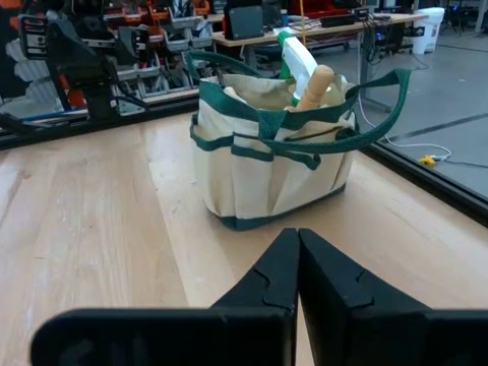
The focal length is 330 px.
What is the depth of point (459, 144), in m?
2.318
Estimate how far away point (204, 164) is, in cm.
32.2
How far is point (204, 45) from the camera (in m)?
2.169
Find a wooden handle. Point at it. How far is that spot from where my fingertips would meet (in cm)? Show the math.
Where the fingertips would meet: pixel (294, 240), depth ≈ 10.9 cm
Wooden handle: pixel (320, 79), depth ≈ 27.2 cm
Ahead = object depth - fingertip depth = 27.2 - 10.9 = 16.3 cm
Right of the fingertips ≈ 3.8 cm
Down from the fingertips ≈ -10.6 cm
Straight-line distance = √(ahead² + right² + down²) = √(16.3² + 3.8² + (-10.6)²) = 19.8 cm
